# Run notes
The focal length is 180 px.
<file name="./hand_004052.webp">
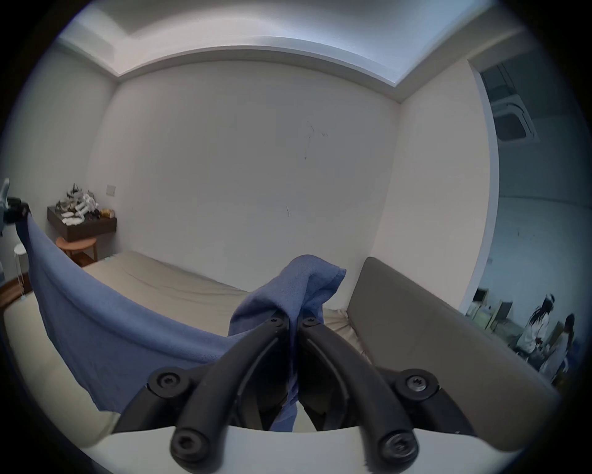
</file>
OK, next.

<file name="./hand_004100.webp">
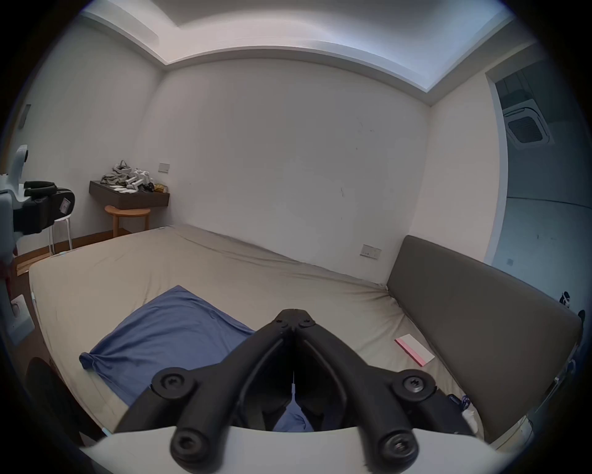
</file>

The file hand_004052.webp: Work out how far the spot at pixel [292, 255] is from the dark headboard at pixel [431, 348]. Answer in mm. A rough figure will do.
1003 mm.
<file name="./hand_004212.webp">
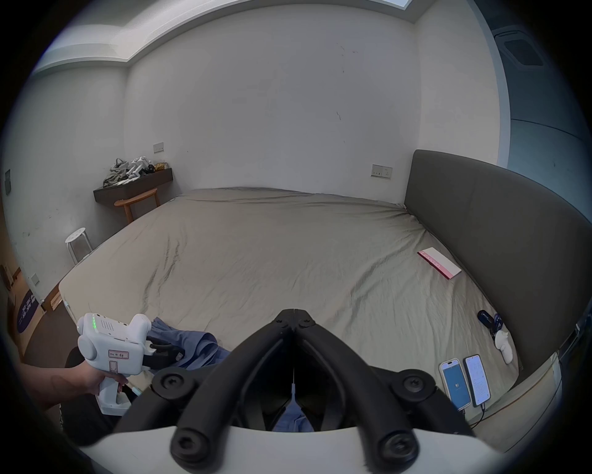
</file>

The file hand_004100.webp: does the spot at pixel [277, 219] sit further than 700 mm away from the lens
Yes.
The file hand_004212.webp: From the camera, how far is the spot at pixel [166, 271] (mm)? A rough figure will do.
523 mm.
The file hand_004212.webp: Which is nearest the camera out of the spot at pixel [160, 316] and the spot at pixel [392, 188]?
The spot at pixel [160, 316].
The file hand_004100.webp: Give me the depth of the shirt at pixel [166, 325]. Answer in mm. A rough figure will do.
431 mm.
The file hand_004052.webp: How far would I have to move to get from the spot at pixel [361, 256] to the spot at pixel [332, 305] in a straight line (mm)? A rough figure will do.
459 mm.
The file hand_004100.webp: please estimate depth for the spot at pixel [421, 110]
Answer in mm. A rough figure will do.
1094 mm.
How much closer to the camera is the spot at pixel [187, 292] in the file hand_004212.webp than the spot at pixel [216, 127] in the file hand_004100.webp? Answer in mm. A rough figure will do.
838 mm.
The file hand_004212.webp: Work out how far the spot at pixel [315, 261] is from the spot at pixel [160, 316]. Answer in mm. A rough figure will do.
548 mm.
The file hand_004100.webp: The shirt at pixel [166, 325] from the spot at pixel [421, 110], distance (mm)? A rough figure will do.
2323 mm.
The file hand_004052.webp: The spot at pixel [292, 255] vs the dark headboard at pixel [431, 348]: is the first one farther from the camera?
Yes.
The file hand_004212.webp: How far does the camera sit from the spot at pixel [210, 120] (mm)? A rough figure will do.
1177 mm.
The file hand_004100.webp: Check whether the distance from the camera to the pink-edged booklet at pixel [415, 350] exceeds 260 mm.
Yes.
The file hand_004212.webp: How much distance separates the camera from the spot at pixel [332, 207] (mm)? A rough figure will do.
1142 mm.
